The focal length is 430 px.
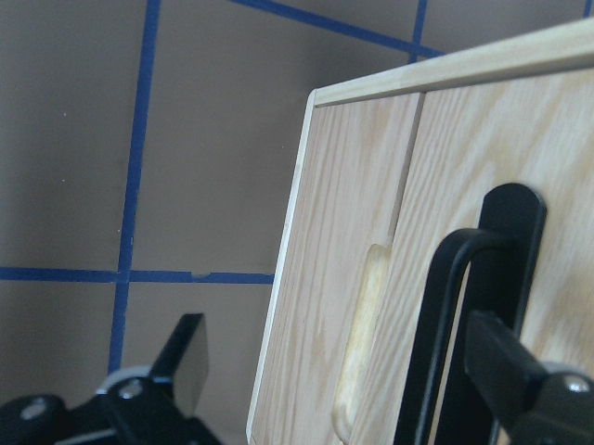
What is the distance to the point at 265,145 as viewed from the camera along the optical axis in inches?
14.89

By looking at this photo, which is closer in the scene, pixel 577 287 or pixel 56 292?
pixel 577 287

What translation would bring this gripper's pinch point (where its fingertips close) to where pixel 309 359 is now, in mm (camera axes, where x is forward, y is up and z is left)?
(161, -63, 8)

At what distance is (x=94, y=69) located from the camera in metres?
0.318

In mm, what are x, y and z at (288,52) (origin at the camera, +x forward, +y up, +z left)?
(371, 144, 14)

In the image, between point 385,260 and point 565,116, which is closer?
point 565,116

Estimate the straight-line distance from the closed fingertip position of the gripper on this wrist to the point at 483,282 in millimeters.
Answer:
65

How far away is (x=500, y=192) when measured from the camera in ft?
0.596

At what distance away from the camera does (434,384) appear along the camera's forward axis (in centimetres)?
16.4

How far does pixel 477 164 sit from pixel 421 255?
0.054 metres

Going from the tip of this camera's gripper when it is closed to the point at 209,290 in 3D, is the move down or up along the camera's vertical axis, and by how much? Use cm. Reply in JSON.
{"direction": "down", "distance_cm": 2.3}

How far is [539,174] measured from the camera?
6.72 inches

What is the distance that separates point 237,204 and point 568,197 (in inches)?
10.58

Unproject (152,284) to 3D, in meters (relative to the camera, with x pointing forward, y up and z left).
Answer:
(0.362, -0.053, 0.127)

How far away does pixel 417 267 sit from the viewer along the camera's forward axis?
22.5cm

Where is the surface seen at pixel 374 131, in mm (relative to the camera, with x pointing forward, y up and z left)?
(279, 58, -45)

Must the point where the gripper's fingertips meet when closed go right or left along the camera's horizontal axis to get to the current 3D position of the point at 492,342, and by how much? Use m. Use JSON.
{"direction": "right", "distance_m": 0.042}

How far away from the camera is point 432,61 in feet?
0.774

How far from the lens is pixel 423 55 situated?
424 mm

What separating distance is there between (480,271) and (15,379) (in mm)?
350

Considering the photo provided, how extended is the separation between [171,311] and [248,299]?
6.8 cm

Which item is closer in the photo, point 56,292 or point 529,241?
point 529,241

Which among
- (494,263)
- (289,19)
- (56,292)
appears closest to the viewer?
(494,263)

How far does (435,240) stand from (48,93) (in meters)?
0.284

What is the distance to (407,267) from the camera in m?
0.232

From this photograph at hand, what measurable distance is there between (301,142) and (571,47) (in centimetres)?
24.8

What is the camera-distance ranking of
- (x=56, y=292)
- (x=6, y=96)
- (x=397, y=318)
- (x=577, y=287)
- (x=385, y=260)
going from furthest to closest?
(x=56, y=292) > (x=6, y=96) > (x=385, y=260) > (x=397, y=318) > (x=577, y=287)
